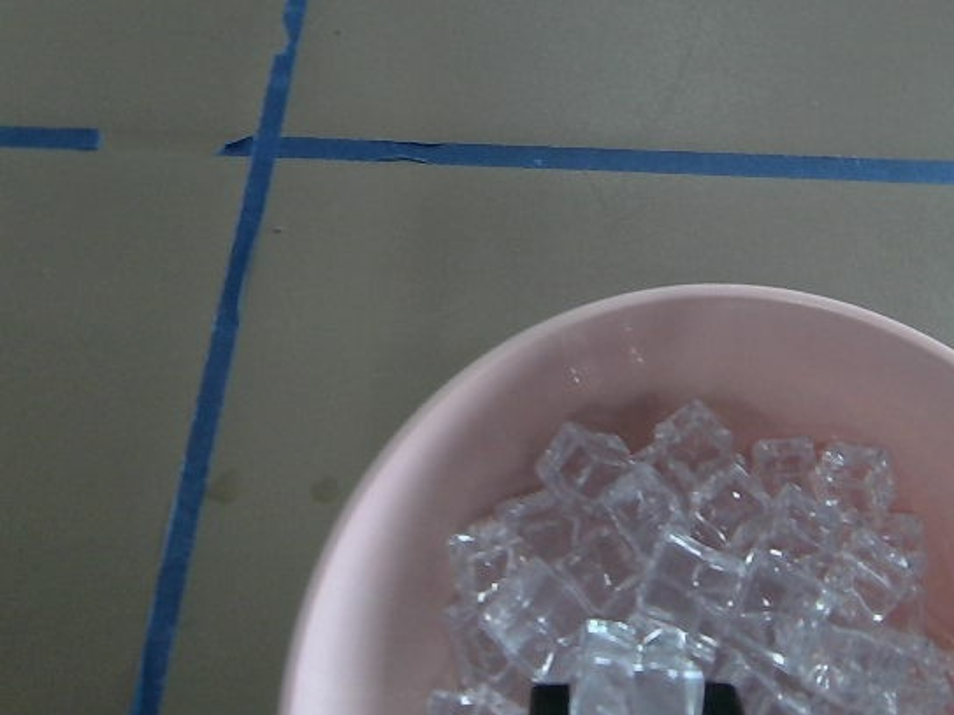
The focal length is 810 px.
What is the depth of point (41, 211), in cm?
33.1
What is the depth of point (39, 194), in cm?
33.4
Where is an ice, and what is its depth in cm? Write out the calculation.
Position in the image: (782, 461)
Edge pixels: (752, 468), (814, 464)
Apparent span = √((814 − 752)² + (468 − 464)²) = 62 px
Physical span ≈ 1.8 cm
Depth = focal length × physical span ÷ apparent span = 810 × 1.8 ÷ 62 = 23.5 cm
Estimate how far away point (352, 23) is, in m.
0.357
